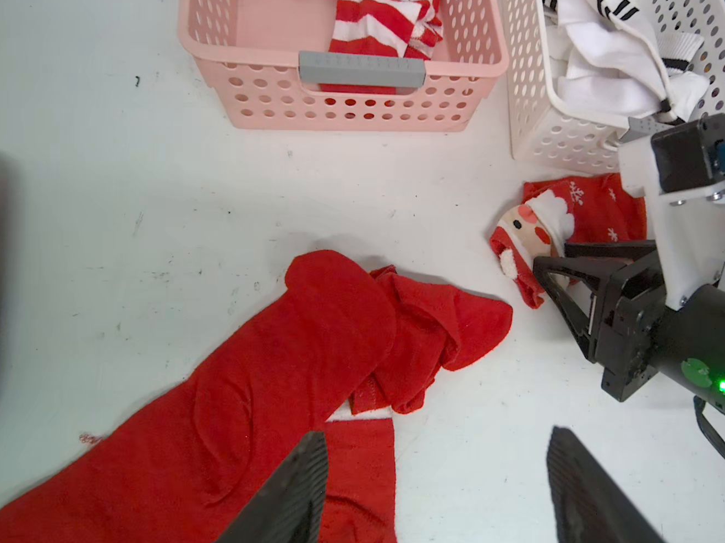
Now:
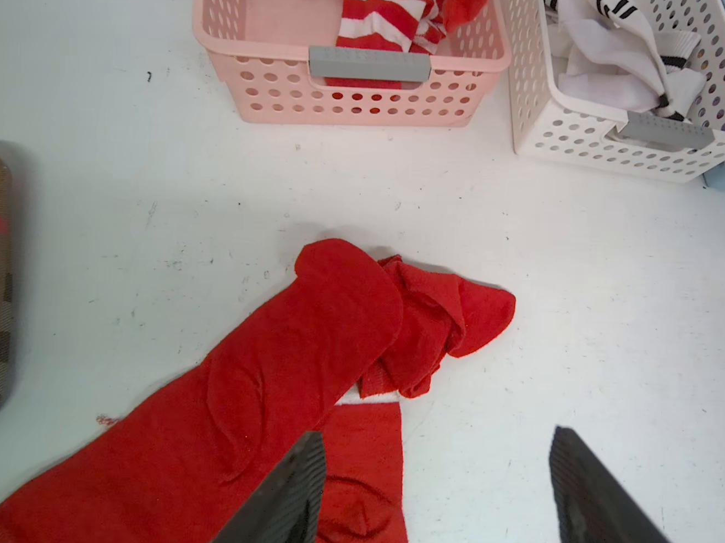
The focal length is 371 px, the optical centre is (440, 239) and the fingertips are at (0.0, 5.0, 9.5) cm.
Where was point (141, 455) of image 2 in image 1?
[125, 475]
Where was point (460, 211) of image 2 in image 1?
[456, 219]
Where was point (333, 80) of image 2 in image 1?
[325, 86]
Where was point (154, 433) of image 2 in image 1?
[139, 452]
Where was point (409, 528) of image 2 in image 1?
out of view
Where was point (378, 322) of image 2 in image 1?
[370, 336]
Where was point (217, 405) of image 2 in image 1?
[203, 423]
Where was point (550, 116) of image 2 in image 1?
[548, 122]
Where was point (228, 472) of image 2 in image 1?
[214, 493]
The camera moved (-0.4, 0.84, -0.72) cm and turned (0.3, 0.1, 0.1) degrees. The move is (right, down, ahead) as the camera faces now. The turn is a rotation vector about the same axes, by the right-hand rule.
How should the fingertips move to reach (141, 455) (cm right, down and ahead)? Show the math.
Match in image 1: (125, 475)
Lens distortion: small
Corrected for the turn = (125, 475) rotated by (-0.3, -0.1, -0.1) degrees = (123, 479)
Parallax in y = 479 - 455 = 24 px
Pixels from centre = 479 - 239 = 240 px
Depth = (focal length · move down - pixels from centre · move ahead) / parallax = (371 · 0.84 - 240 · (-0.72)) / 24 = (311.64 - (-172.8)) / 24 = 484.44 / 24 = 20.2 cm
Right of the camera ≈ -16.4 cm
Down from the camera ≈ 11.1 cm
From the fingertips = (right, down, depth) - fingertips = (-16.4, 11.1, 20.2) - (0.0, 5.0, 9.5) = (-16.4, 6.1, 10.7) cm
Would the fingertips close on that exact spot? no
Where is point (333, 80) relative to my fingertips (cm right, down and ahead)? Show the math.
Match in image 1: (325, 86)
Lens distortion: small
Corrected for the turn = (325, 86) rotated by (-0.3, -0.1, -0.1) degrees = (324, 88)
Parallax in x = 324 - 333 = -9 px, too small to triangulate
Depth by eye ≈ 26.6 cm
Right of the camera ≈ -7.7 cm
Down from the camera ≈ -10.7 cm
From the fingertips = (right, down, depth) - fingertips = (-7.7, -10.7, 26.6) - (0.0, 5.0, 9.5) = (-7.7, -15.7, 17.1) cm
Would the fingertips close on that exact spot? no
